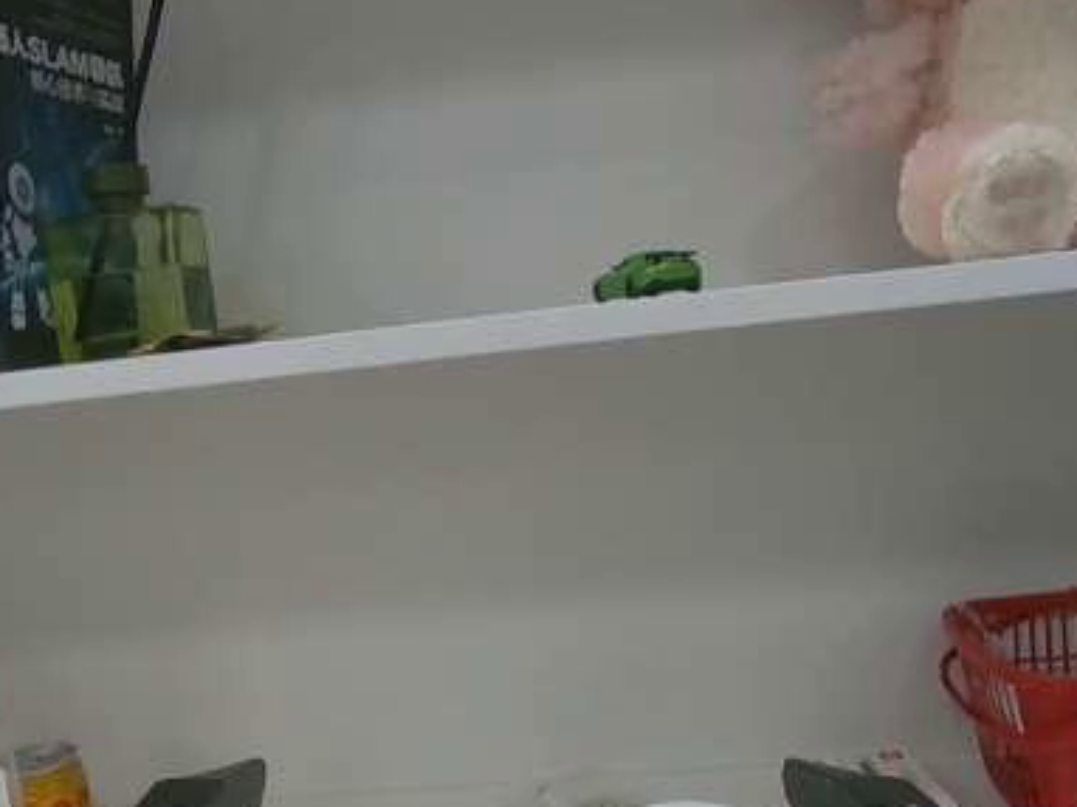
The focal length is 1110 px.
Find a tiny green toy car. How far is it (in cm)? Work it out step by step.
Position in the image: (649, 272)
Edges: (603, 278), (701, 270)
Size in the image = √((701 − 603)² + (278 − 270)²) = 98 px
True size ≈ 5.5 cm
Depth = focal length × true size ÷ size in the image = 1110 × 5.5 ÷ 98 = 62.3 cm
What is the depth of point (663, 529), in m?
0.797
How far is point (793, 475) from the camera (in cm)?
78.1
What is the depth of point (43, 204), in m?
0.677
